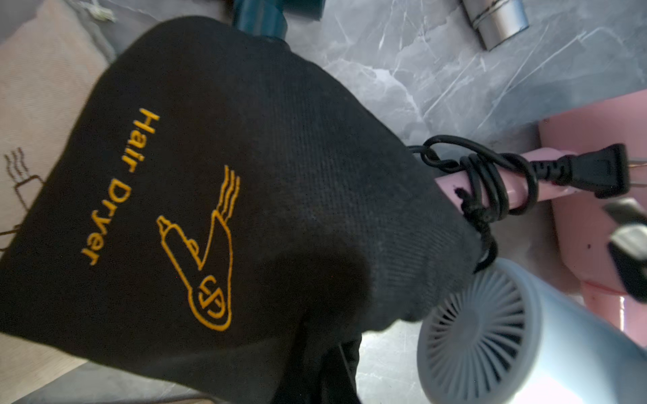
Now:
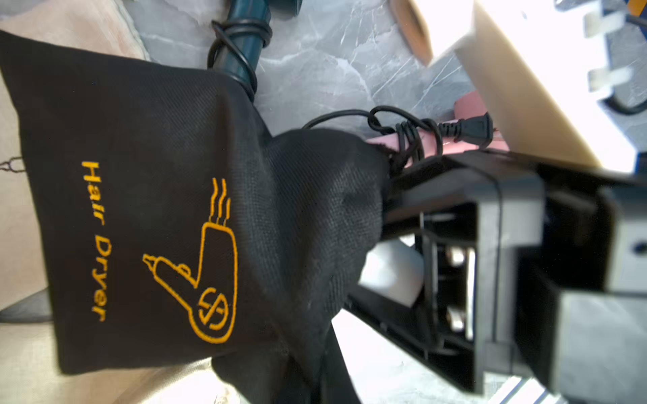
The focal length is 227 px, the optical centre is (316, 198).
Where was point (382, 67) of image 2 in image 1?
[436, 74]
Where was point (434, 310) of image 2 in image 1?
moved
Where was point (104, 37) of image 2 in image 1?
[81, 77]
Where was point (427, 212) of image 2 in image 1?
moved
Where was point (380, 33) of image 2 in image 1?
[432, 28]
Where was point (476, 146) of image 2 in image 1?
[591, 193]
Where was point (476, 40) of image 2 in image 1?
moved
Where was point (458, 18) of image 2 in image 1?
out of view
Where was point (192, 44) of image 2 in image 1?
hidden
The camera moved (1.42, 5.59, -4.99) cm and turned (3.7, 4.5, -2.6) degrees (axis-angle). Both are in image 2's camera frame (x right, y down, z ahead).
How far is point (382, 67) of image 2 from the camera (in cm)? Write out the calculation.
Match in image 1: (436, 74)
Lens distortion: small, but non-square pixels can throw off triangulation
Estimated depth: about 24.6 cm
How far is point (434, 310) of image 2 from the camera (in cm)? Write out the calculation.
Match in image 1: it moved, so can't triangulate
Estimated depth: about 7.4 cm
